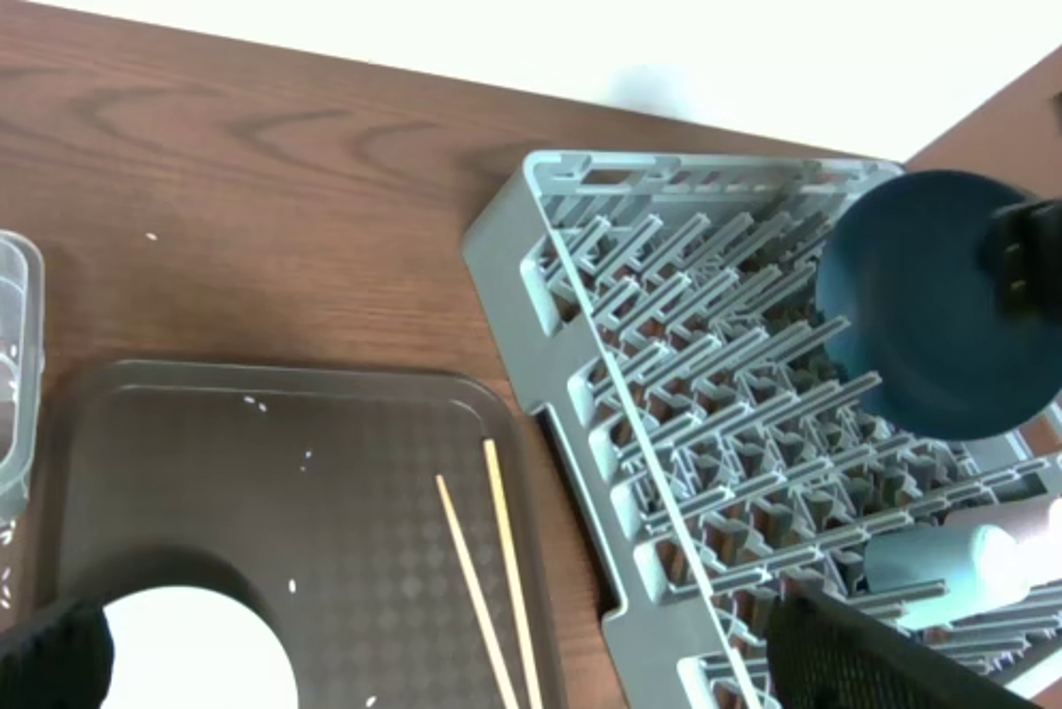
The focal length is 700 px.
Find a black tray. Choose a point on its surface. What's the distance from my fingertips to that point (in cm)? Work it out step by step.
Where the fingertips would meet: at (435, 628), depth ≈ 9.5 cm
Black tray: at (191, 500), depth ≈ 40.6 cm
Forward = object depth − fingertip depth = 40.6 − 9.5 = 31.1 cm
Right of the fingertips ≈ -14.6 cm
Down from the fingertips ≈ 3.5 cm
Straight-line distance = √(forward² + right² + down²) = √(31.1² + (-14.6)² + 3.5²) = 34.5 cm
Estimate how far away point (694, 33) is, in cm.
67.0
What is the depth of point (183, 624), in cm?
34.6
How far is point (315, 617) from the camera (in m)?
0.404
